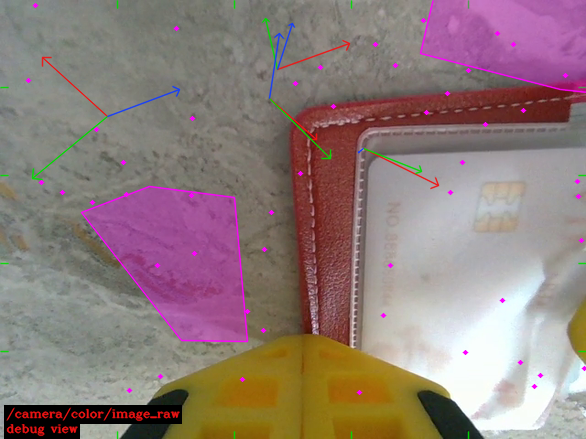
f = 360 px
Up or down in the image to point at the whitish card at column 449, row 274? Up
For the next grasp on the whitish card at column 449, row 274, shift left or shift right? Right
